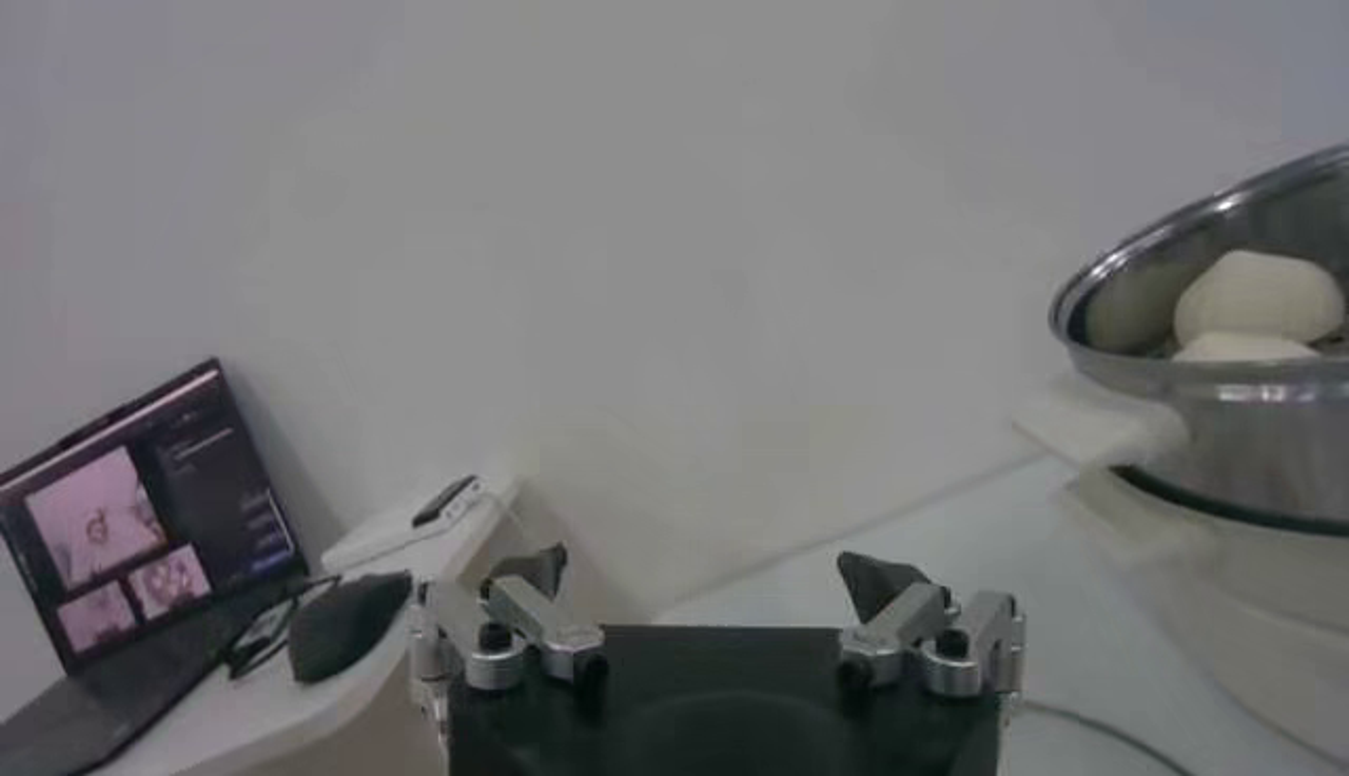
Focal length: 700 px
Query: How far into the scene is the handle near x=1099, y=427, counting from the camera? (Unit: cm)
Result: ~31.2 cm
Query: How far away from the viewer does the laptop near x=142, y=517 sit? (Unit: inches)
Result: ~29.7 in
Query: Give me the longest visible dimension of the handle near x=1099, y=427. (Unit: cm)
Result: ~6.9 cm
